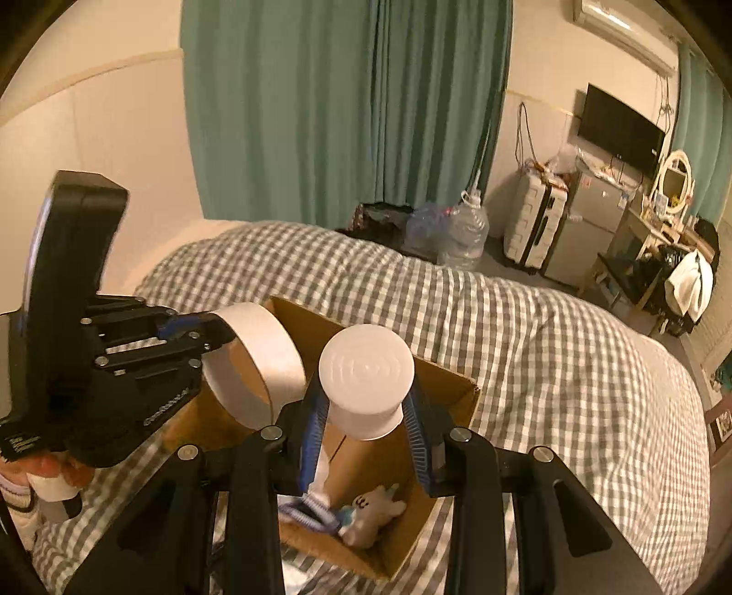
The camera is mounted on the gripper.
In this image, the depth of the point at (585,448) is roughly 0.7 feet.
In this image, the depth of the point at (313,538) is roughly 0.5 feet.
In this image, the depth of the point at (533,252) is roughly 5.2 feet.
